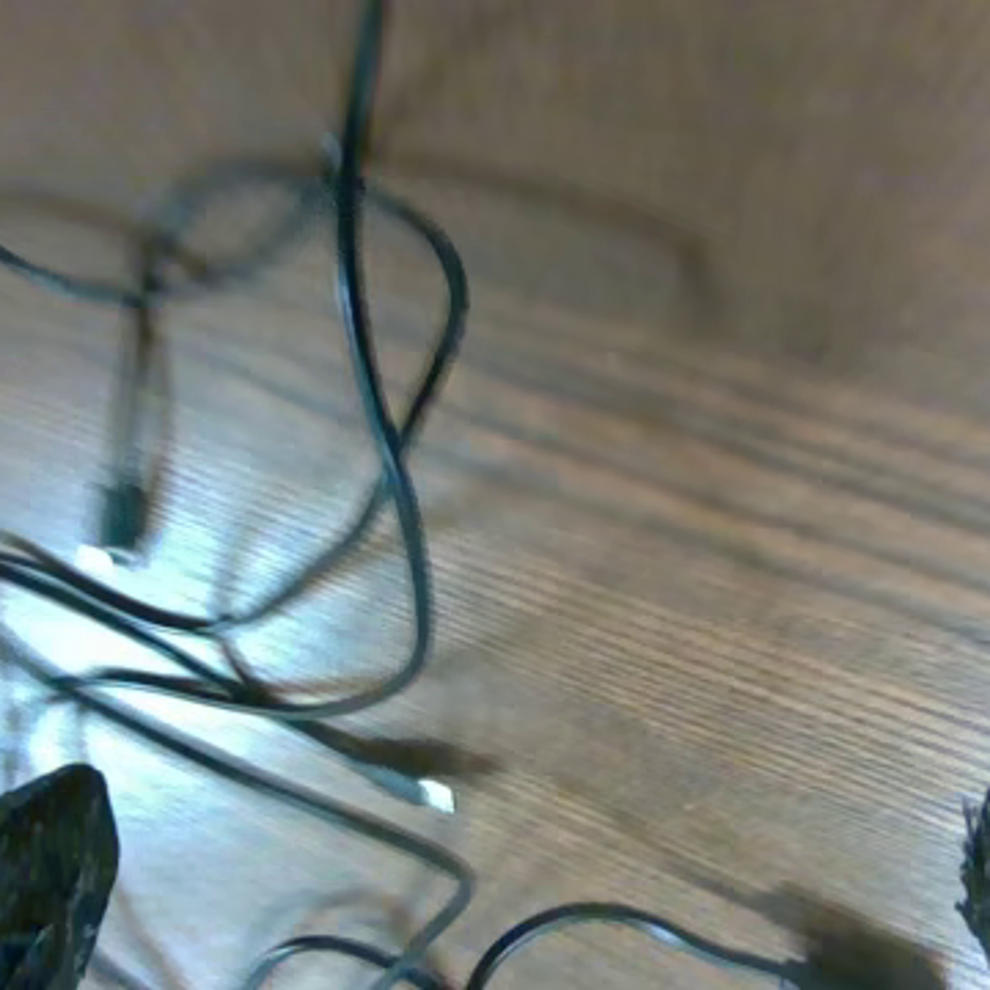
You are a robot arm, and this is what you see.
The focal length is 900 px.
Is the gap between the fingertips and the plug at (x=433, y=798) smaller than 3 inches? No.
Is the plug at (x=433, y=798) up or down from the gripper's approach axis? Down.
